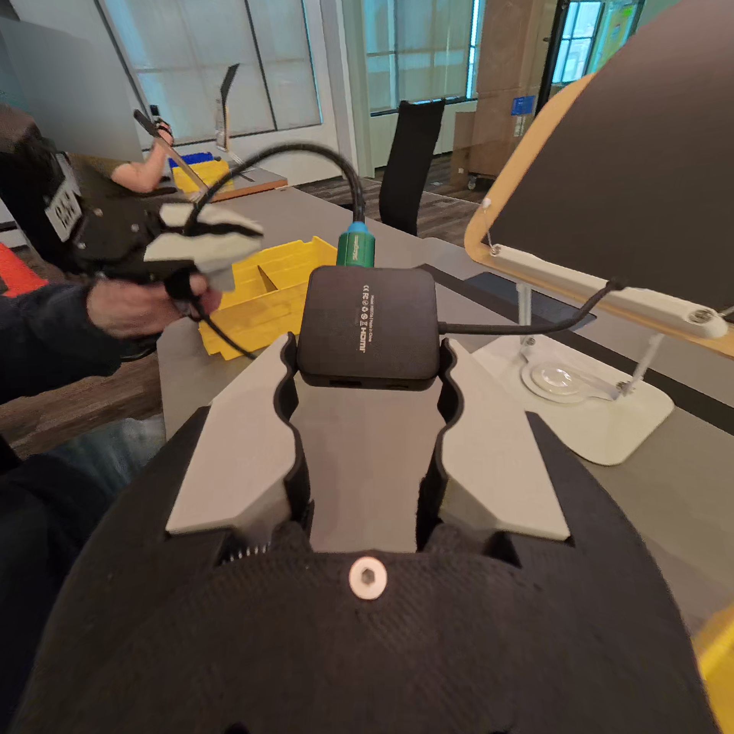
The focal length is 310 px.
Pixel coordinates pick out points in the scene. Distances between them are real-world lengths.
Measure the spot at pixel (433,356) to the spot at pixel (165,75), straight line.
5.40m
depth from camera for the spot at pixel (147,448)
0.44m
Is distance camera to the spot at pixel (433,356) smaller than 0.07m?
no
